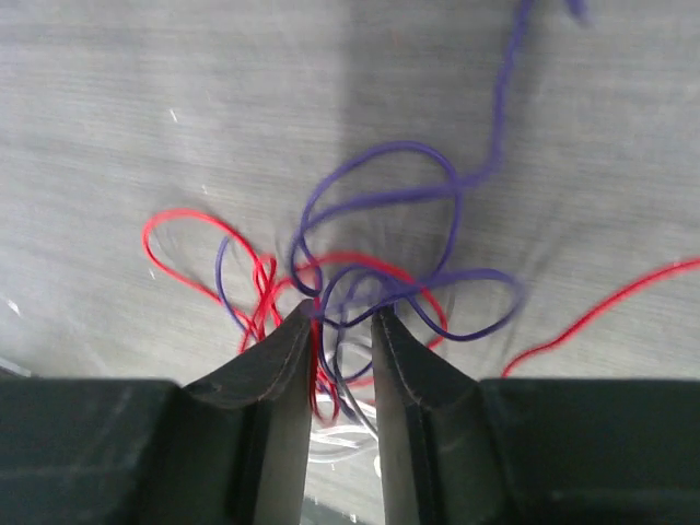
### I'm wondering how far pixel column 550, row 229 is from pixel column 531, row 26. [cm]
Somewhere around 4.8 centimeters.

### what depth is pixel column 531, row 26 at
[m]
Pixel column 531, row 26 sits about 0.085 meters away.

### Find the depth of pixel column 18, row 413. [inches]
Around 1.3 inches.

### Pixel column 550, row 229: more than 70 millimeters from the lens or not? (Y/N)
Y.

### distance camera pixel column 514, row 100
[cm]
I'd say 9.4 centimeters.

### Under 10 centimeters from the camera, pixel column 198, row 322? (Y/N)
N.

